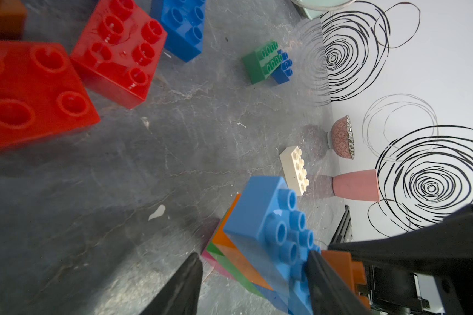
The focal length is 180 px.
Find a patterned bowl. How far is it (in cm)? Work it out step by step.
Location: (341, 134)
Edges: (338, 120), (342, 157)
Apparent size = sqrt((342 - 338)**2 + (157 - 120)**2) = 37 px
Physical size ~ 9.6 cm
Distance from the camera = focal length * physical size / apparent size = 180 * 9.6 / 37 = 46.7 cm
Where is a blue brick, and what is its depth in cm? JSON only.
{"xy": [282, 73], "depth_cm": 27.1}
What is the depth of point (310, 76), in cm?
46.2
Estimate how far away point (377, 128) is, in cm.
61.7
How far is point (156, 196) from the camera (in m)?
0.117
